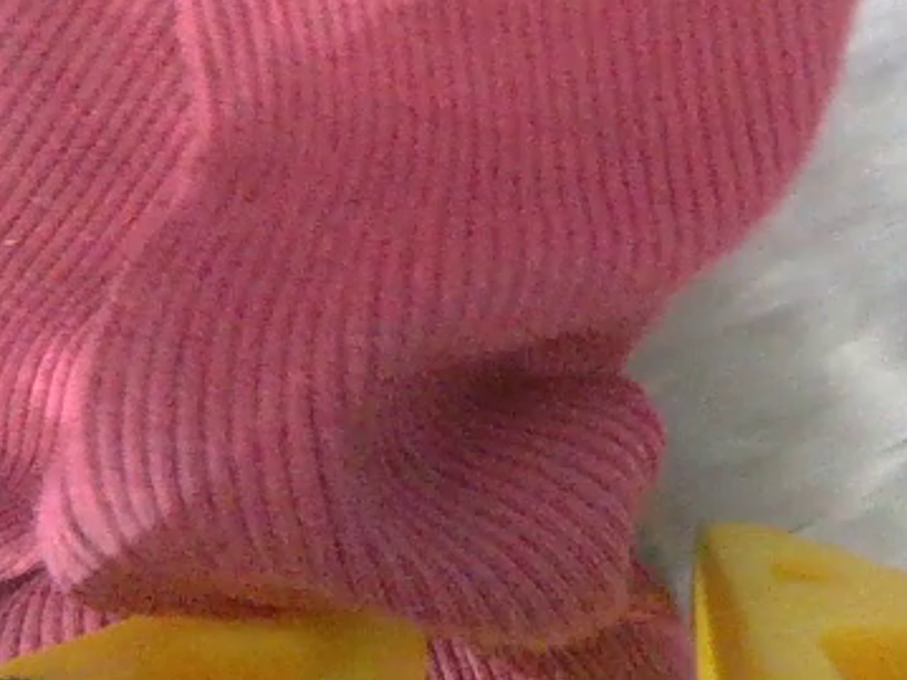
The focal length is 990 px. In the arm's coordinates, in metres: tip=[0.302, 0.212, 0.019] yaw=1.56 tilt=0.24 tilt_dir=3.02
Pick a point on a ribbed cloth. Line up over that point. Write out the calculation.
Ribbed cloth: at (284, 3)
Where the gripper would land: (560, 574)
Offset right in the image ≈ -0.024 m
Offset up in the image ≈ 0.054 m
Image right, in the arm's axes = (cos(yaw), sin(yaw)) = (cos(1.56), sin(1.56)) = (0.011, 1.000)
Image up, in the arm's axes = (-sin(yaw), cos(yaw)) = (-1.000, 0.011)
Move = offset right · image right + offset up · image up = -0.024 · (0.011, 1.000) + 0.054 · (-1.000, 0.011) = (-0.054, -0.023) m
Target = tip + move = (0.302, 0.212) + (-0.054, -0.023) = (0.248, 0.189) m
Distance to move = √((-0.054)² + (-0.023)²) = 0.059 m
Lined up before the move (within 0.02 m)? 0.059 ≥ 0.02, so no
